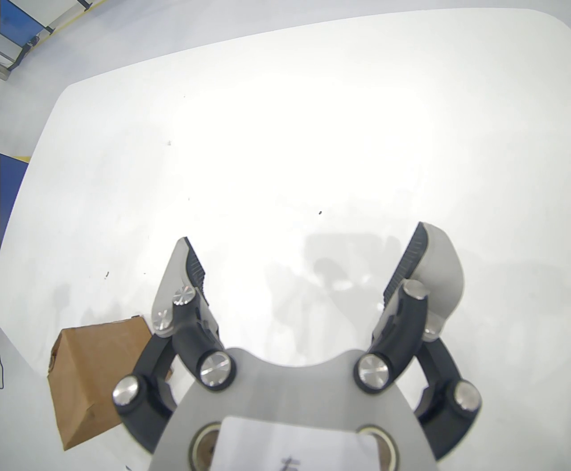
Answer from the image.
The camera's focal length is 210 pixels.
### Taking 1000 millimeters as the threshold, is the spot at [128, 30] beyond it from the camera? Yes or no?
yes

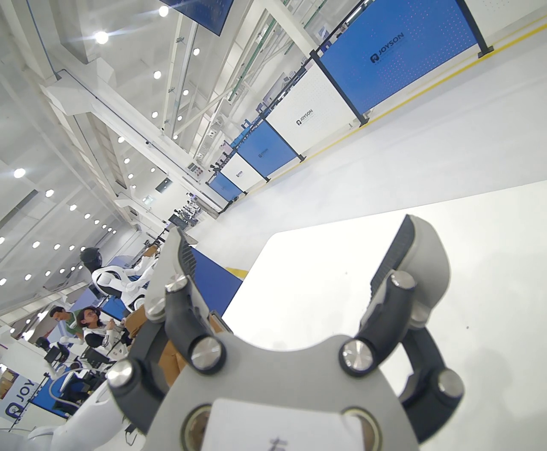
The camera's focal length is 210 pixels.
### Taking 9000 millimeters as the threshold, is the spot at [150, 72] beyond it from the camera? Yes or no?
no

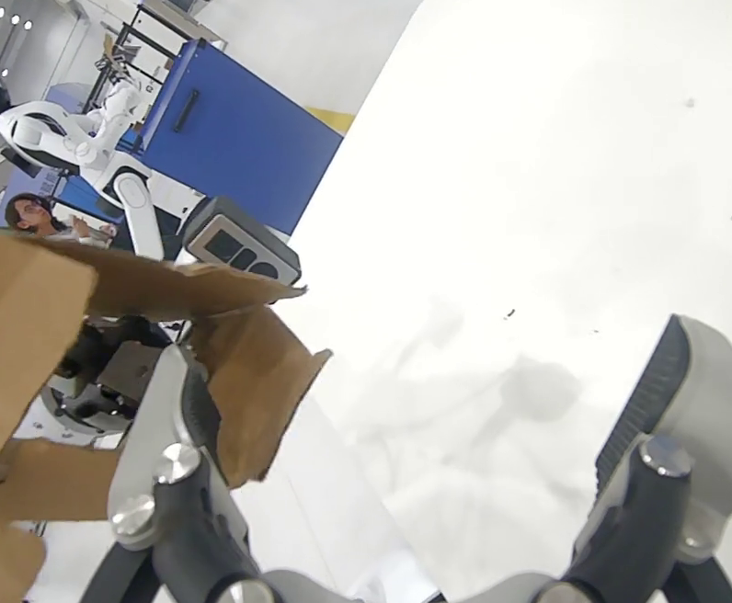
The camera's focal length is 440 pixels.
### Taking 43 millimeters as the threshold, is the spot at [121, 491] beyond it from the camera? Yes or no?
yes

